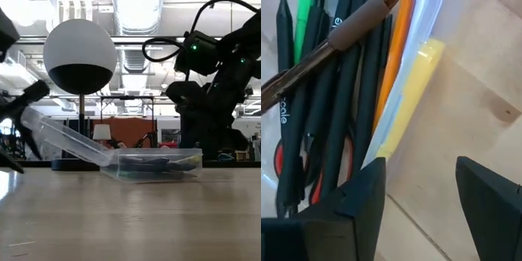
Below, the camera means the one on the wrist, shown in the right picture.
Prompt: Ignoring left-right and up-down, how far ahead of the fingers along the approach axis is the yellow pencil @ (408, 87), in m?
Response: about 0.034 m

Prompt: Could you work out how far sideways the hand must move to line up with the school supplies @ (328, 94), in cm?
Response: left by 5.6 cm

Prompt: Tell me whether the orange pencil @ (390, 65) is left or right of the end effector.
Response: left

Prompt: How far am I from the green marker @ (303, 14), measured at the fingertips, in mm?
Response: about 128 mm

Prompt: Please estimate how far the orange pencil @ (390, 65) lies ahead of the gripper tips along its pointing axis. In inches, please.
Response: about 1.6 in

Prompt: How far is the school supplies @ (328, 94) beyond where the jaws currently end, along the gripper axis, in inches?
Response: about 1.8 in

